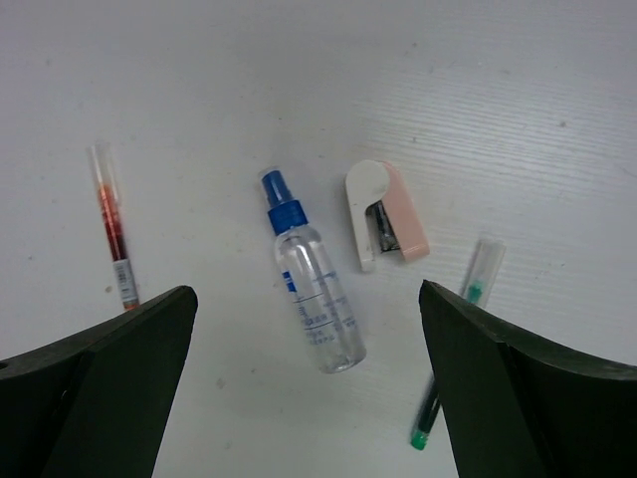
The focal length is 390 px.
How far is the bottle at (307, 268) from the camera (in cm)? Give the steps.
True span ≈ 13.1 cm
Opposite edges: (271, 169), (345, 370)
Apparent span = sqrt((345 - 271)^2 + (370 - 169)^2) = 214 px
Distance = focal length * true span / apparent span = 390 * 13.1 / 214 = 23.9 cm
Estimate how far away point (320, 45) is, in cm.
25.5
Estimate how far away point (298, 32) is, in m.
0.257
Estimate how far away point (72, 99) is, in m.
0.286
